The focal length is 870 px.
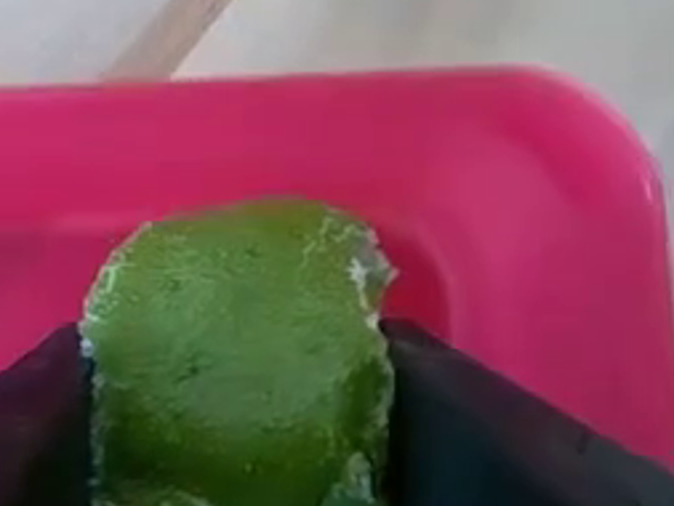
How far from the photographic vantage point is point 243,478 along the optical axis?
0.088 m

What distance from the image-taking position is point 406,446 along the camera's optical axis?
93 millimetres

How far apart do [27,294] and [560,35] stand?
12.2 cm

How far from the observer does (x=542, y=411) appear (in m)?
0.086

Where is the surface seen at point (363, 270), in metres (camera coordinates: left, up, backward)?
(-0.002, -0.002, -0.097)

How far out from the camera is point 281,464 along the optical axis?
0.089 metres

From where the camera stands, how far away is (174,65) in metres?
0.177

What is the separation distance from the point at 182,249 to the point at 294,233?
0.013 metres

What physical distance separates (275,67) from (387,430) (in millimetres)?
104

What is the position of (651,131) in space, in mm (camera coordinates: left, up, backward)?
(-62, 25, -189)

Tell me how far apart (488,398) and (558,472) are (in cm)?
1.5

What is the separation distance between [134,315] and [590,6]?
0.137 meters

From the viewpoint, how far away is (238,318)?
9.2 cm

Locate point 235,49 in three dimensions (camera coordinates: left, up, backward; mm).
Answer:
(21, 43, -179)

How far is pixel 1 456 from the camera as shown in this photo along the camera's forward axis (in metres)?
0.066

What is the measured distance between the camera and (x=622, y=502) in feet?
0.226

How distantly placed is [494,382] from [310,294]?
2.0 centimetres

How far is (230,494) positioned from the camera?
88 mm
